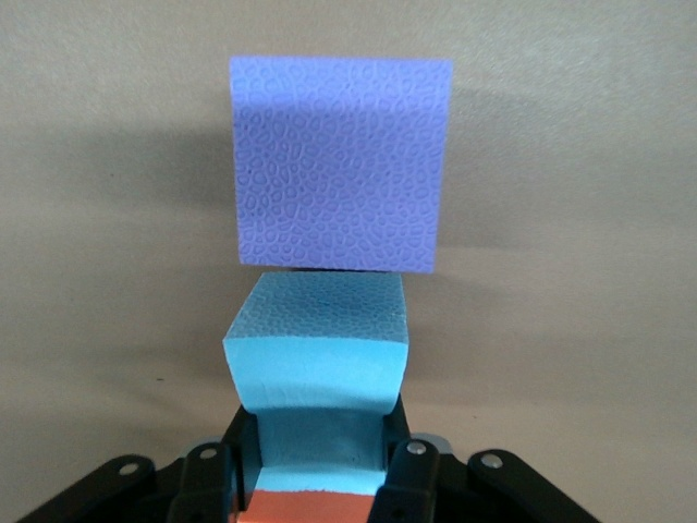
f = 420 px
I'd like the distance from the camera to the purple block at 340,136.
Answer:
The camera is 11.3 centimetres from the purple block at 340,136.
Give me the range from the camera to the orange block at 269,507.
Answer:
About 17.8 centimetres.
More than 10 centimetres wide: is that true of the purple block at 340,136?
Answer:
nope
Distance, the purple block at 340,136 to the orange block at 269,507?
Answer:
The distance is about 15.6 centimetres.
